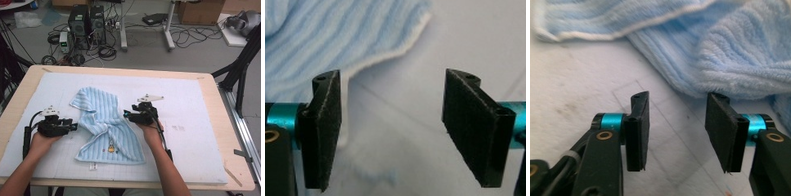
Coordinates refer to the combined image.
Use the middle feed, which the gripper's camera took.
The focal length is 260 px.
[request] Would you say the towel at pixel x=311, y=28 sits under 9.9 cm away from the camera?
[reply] No
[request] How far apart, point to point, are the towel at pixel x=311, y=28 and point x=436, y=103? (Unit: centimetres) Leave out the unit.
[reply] 12.5
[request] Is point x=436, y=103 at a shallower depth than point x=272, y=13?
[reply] Yes
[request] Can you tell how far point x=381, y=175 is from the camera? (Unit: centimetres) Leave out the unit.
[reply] 13.9
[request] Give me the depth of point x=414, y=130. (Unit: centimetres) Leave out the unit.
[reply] 15.3
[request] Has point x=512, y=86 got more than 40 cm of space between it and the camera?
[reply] No
